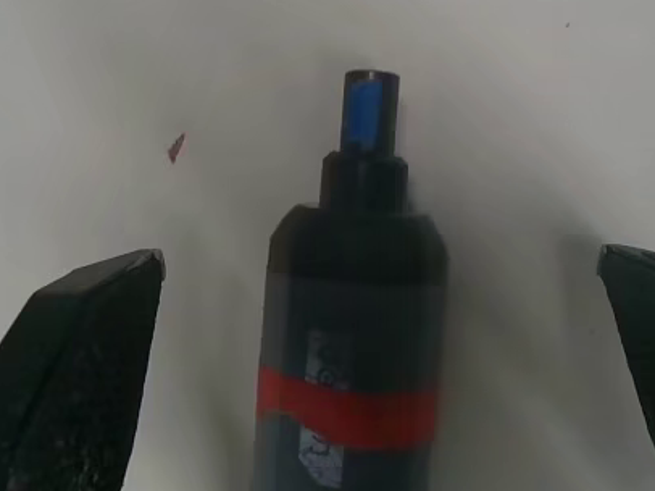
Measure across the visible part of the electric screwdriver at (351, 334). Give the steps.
True size ~ 3.3 cm
Opposite edges: (262, 328), (442, 341)
Size in the image = sqrt((442 - 262)**2 + (341 - 328)**2) = 180 px
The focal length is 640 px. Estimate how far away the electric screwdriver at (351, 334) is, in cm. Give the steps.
Distance from the camera = focal length * true size / size in the image = 640 * 3.3 / 180 = 11.7 cm
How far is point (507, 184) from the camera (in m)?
0.124
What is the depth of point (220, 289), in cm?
14.0
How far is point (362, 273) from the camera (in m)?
0.107
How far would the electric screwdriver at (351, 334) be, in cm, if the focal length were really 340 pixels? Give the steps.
Distance from the camera = focal length * true size / size in the image = 340 * 3.3 / 180 = 6.2 cm
